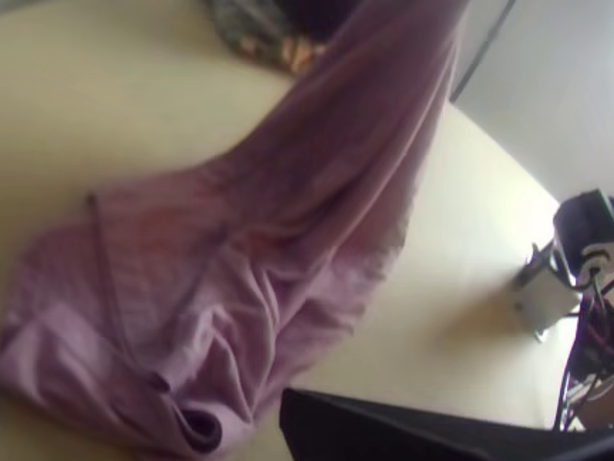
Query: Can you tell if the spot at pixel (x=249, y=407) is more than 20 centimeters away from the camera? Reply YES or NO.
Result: YES
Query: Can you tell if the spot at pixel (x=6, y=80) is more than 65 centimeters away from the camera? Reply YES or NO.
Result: NO
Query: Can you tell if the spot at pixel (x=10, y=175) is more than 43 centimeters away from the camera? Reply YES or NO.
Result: NO
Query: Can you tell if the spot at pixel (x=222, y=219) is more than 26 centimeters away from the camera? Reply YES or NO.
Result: YES
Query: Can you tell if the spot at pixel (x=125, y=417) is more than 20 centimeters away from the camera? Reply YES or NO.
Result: YES
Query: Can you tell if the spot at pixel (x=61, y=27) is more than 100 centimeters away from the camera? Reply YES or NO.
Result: NO
